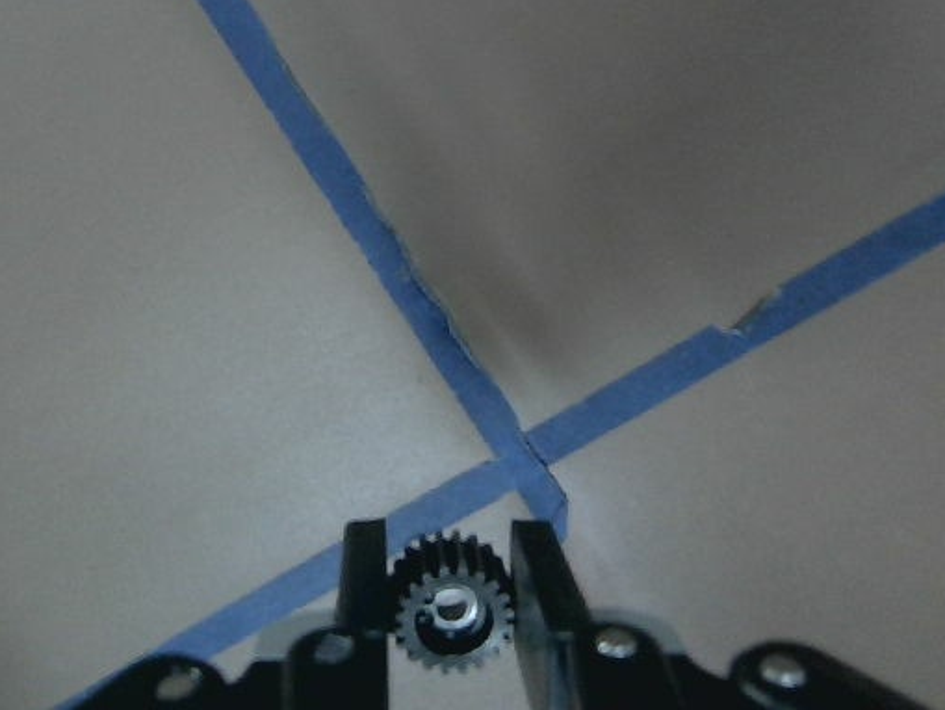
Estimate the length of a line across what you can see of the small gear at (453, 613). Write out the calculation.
Physical span ≈ 2.2 cm
Edges: (447, 538), (458, 670)
Apparent span = √((458 − 447)² + (670 − 538)²) = 132 px
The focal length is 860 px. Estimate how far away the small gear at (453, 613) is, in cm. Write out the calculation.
Distance = focal length × physical span ÷ apparent span = 860 × 2.2 ÷ 132 = 14.3 cm
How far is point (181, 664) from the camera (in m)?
0.107
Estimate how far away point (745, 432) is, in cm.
20.2
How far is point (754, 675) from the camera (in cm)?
10.4
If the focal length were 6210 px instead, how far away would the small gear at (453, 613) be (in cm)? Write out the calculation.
Distance = focal length × physical span ÷ apparent span = 6210 × 2.2 ÷ 132 = 103.5 cm
